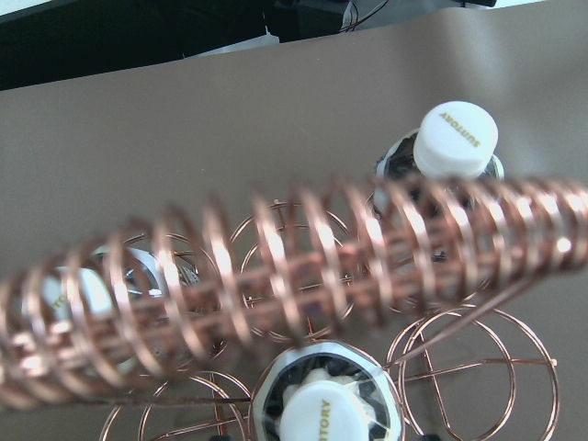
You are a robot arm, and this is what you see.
> I'm wondering how far point (186, 174) is from point (14, 243). (Unit: centimetres) Use a full sentence.
The actual distance between point (14, 243) and point (186, 174) is close to 17.3 cm.
> Tell me the distance from the viewpoint to point (433, 351). (Unit: centimetres) Use a full sentence.
From where the picture was taken, point (433, 351) is about 35.0 cm away.
> Estimate the camera's range to point (455, 46). (Unit: centimetres) Use a full sentence.
The camera's distance to point (455, 46) comes out to 42.8 cm.
> camera distance: point (122, 368) less than point (289, 66)?
yep
